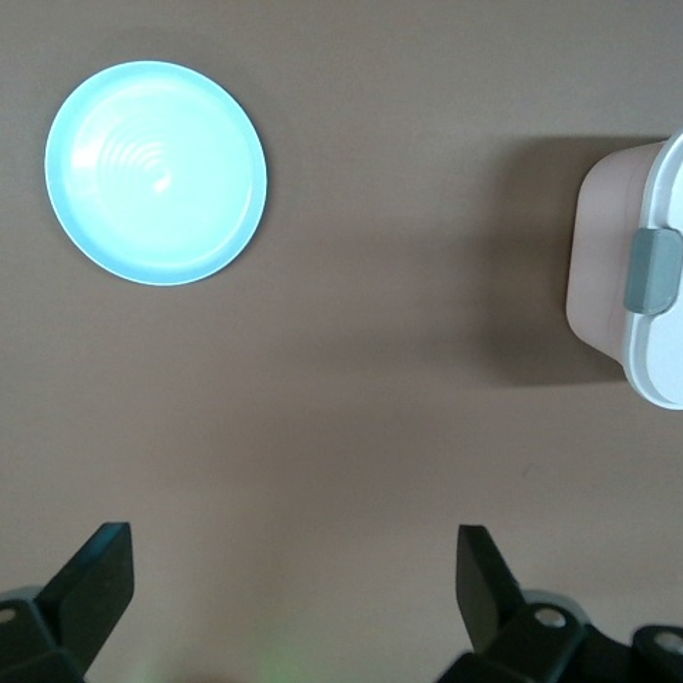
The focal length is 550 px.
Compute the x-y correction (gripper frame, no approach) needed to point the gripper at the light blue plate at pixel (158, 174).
You'd move 14.1 centimetres left and 18.6 centimetres up.
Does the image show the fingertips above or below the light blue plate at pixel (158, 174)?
The fingertips appear below the light blue plate at pixel (158, 174) in the image.
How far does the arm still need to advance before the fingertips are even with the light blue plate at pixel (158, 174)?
Estimated 33.8 centimetres.
